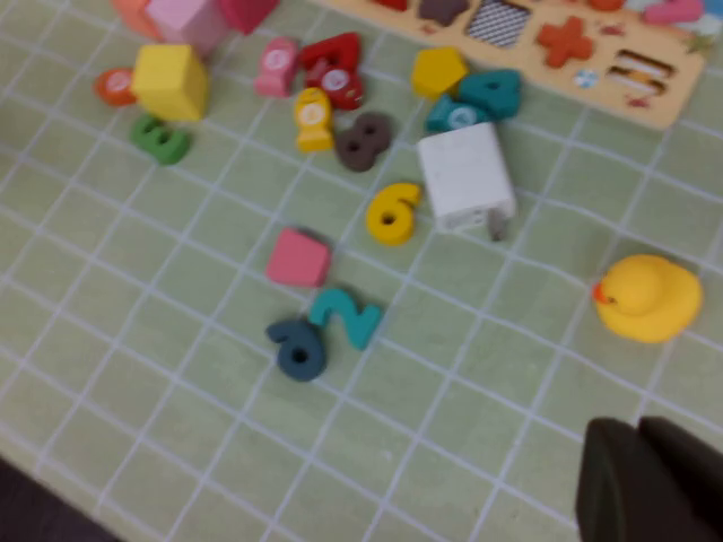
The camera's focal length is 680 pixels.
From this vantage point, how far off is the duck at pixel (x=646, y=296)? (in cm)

35.0cm

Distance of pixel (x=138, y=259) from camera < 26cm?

no

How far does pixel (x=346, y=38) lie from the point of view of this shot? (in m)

0.464m

